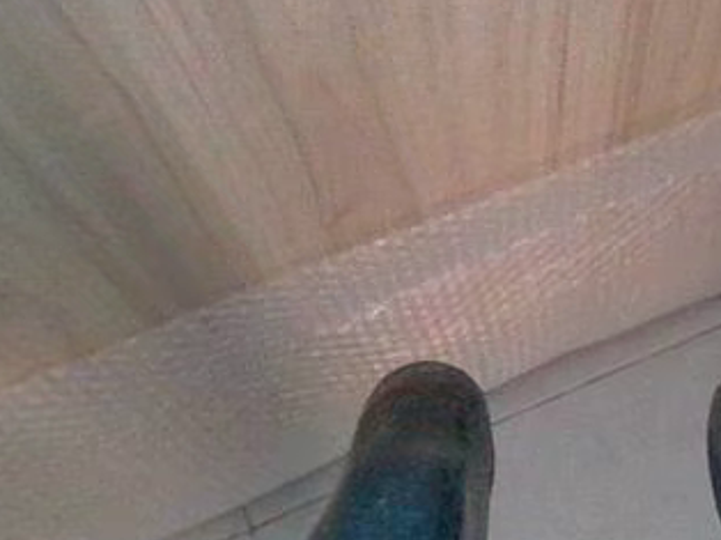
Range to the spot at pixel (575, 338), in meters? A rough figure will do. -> About 0.65 meters.
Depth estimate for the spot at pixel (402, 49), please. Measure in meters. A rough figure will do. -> The depth is 0.35 meters.
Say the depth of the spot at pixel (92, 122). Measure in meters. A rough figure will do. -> About 0.34 meters.
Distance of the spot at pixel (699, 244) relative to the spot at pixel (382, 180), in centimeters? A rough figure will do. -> I'd say 27 centimeters.
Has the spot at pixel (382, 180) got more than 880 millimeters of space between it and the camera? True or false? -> False
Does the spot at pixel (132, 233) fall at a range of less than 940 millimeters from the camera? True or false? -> True
